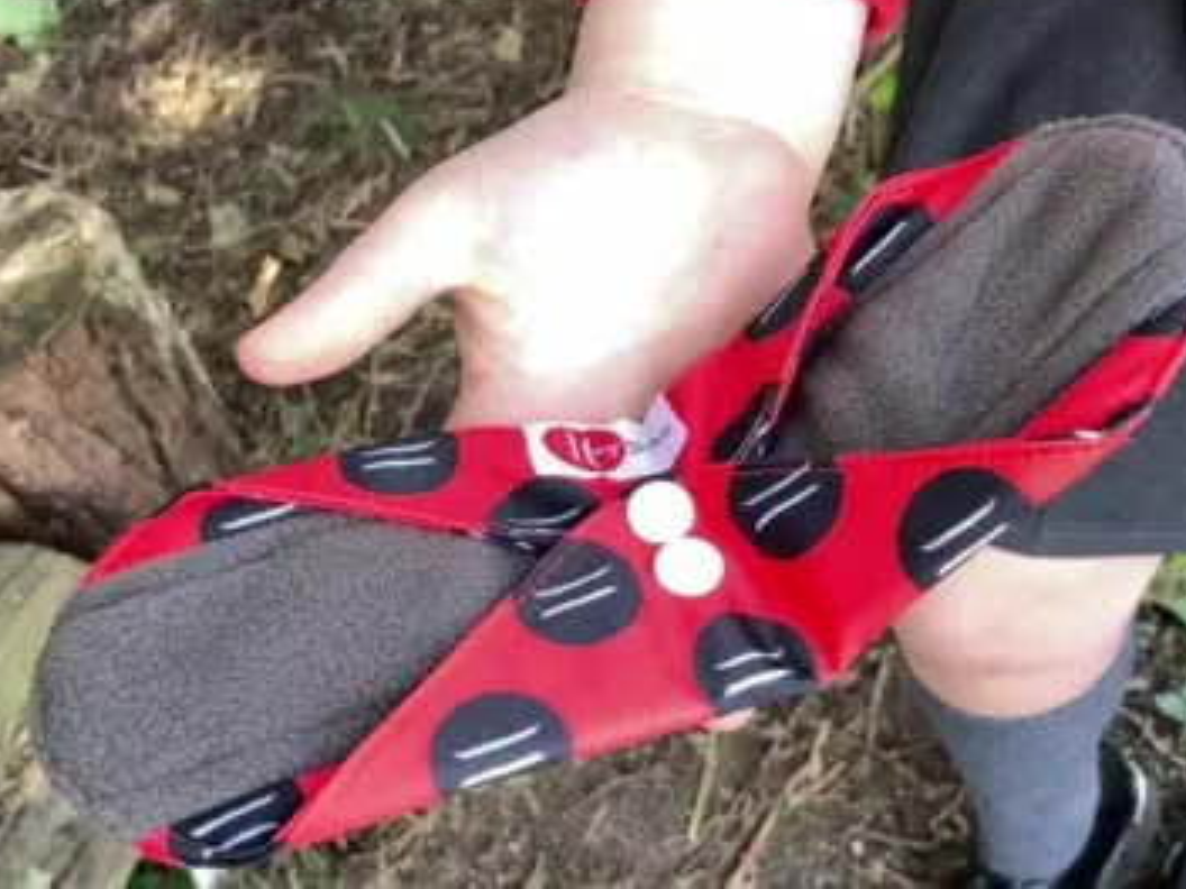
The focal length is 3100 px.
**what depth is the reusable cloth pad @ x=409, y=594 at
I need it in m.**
Depth: 0.549m.

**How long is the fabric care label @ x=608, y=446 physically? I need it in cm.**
It's about 3.0cm long.

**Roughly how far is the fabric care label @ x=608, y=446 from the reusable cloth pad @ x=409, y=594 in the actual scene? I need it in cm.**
That's roughly 5.6cm.

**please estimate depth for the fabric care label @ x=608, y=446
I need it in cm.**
The depth is 58.4cm.

